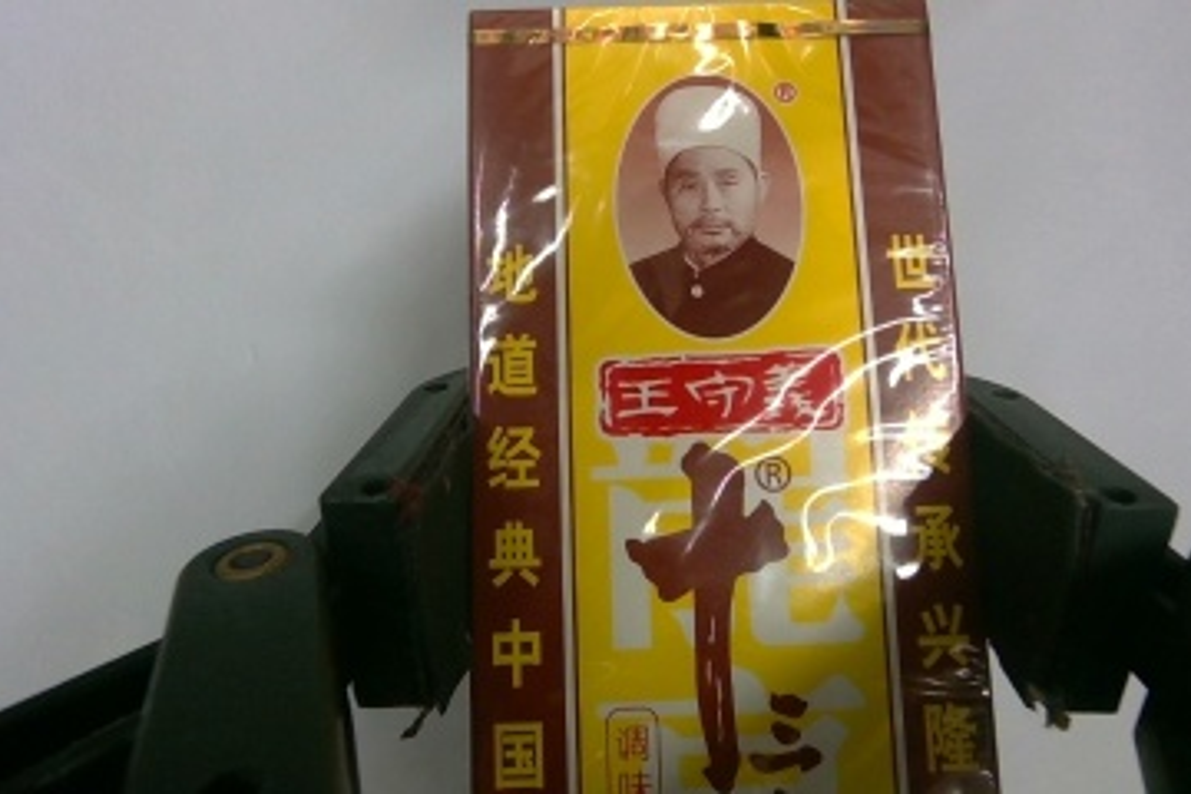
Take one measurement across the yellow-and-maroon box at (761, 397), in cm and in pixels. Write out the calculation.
Actual size ≈ 5.2 cm
Opposite edges: (475, 399), (962, 396)
Apparent size = √((962 - 475)² + (399 - 396)²) = 487 px
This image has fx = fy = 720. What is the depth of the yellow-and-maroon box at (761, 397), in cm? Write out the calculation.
Depth = focal length · actual size / apparent size = 720 · 5.2 / 487 = 7.7 cm
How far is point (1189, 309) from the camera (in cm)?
13.9
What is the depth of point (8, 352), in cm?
13.3
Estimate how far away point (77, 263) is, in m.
0.139
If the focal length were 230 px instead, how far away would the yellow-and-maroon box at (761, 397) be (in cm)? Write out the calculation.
Depth = focal length · actual size / apparent size = 230 · 5.2 / 487 = 2.5 cm
